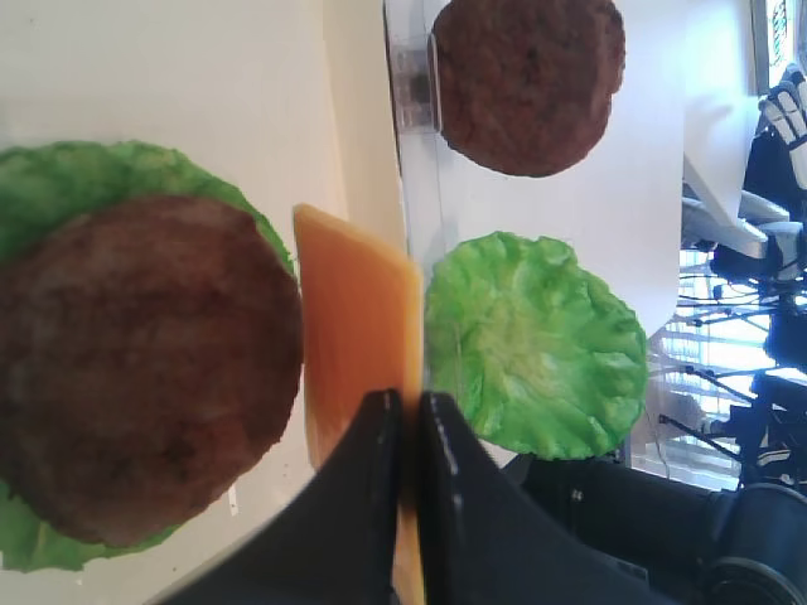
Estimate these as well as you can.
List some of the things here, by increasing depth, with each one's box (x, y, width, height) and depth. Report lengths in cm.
1. green lettuce leaf: [0, 141, 294, 431], 15.5 cm
2. brown burger patty: [0, 197, 303, 350], 15.8 cm
3. brown burger patty: [434, 0, 191, 176], 25.9 cm
4. green lettuce leaf: [425, 233, 223, 226], 30.1 cm

